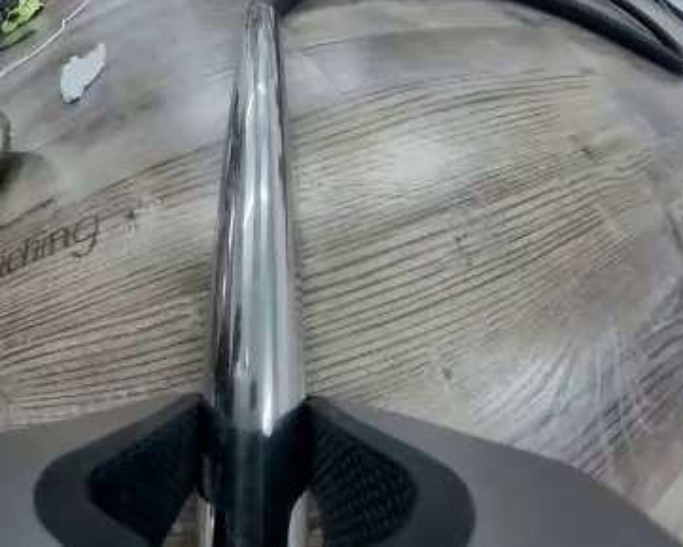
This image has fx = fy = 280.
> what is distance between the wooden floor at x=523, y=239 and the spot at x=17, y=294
29.3 cm
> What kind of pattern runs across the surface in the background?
It has a wood-grain pattern of dark, wavy lines on greyish brown.
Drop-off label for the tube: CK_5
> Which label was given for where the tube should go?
CK_5
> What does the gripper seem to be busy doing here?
It seems to be holding a shiny metal tube, perhaps to clean the floor with a vacuum.
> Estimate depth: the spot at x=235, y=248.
10.8 cm
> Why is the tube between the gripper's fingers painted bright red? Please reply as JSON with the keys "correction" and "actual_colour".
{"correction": "The tube is not painted bright red; it has a shiny metallic finish.", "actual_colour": "silver"}
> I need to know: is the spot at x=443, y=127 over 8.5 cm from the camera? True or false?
true
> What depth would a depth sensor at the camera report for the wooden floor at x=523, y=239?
14.7 cm
